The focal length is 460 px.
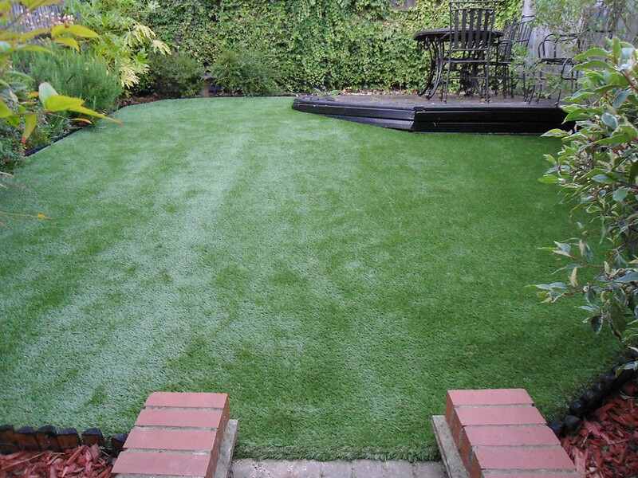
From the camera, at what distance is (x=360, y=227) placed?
3346 mm

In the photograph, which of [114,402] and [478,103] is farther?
[478,103]

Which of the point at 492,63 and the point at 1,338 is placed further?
the point at 492,63

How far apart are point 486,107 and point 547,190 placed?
1888mm

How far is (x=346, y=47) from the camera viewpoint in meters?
8.54

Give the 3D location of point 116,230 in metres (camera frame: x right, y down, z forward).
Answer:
(-1.46, -0.06, 3.29)

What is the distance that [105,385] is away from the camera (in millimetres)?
1949

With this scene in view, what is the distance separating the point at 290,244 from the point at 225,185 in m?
1.28

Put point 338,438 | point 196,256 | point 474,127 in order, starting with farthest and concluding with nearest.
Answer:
point 474,127
point 196,256
point 338,438

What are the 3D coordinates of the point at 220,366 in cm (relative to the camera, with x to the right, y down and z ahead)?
(-44, 58, 206)

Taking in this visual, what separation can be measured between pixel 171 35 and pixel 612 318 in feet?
29.5

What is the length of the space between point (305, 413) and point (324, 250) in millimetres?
1373

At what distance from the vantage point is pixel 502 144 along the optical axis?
5.09 metres

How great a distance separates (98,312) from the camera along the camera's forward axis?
2422mm

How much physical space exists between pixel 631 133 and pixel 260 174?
137 inches

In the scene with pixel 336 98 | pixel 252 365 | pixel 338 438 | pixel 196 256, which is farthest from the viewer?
pixel 336 98

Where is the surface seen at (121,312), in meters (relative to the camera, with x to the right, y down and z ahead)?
(-1.05, 0.39, 2.42)

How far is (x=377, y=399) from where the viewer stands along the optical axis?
188cm

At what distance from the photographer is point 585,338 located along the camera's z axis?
2.20m

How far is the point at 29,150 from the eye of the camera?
481 centimetres

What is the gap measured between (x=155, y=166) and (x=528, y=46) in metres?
5.94

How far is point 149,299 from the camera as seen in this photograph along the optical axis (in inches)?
99.9

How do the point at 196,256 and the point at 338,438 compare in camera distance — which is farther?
the point at 196,256
